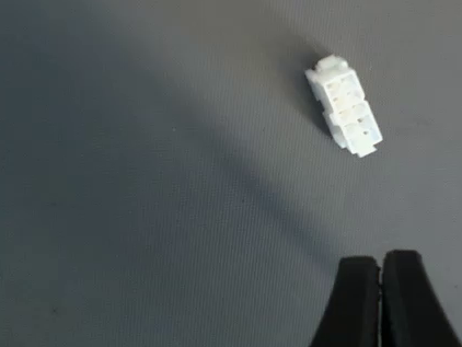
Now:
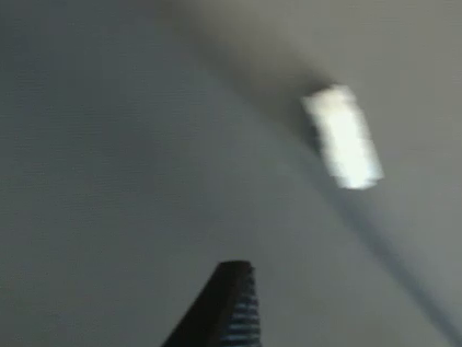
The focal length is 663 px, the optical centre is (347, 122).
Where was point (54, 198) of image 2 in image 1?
[59, 181]
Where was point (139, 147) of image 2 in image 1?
[145, 125]
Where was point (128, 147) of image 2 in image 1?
[134, 125]
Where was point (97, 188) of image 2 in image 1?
[103, 169]
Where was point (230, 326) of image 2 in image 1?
on the gripper
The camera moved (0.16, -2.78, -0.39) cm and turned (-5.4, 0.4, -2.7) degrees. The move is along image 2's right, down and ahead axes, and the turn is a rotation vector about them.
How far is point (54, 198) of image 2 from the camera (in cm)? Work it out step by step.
In image 1: (59, 181)
Lens distortion: small
With the camera's turn undone = (59, 181) rotated by (5.4, -0.4, 2.7) degrees = (53, 105)
Disparity in y = 105 − 198 = -93 px
Pixels from centre = 105 − 122 = -17 px
Depth = (focal length × move down − pixels from centre × move ahead) / disparity = (663 × (-2.78) − (-17) × (-0.39)) / (-93) = (-1843.14 − 6.63) / (-93) = -1849.77 / (-93) = 19.9 cm
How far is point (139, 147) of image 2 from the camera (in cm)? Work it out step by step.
In image 1: (145, 125)
Lens distortion: small
With the camera's turn undone = (145, 125) rotated by (5.4, -0.4, 2.7) degrees = (141, 53)
Disparity in y = 53 − 147 = -94 px
Pixels from centre = 53 − 122 = -69 px
Depth = (focal length × move down − pixels from centre × move ahead) / disparity = (663 × (-2.78) − (-69) × (-0.39)) / (-94) = (-1843.14 − 26.91) / (-94) = -1870.05 / (-94) = 19.9 cm
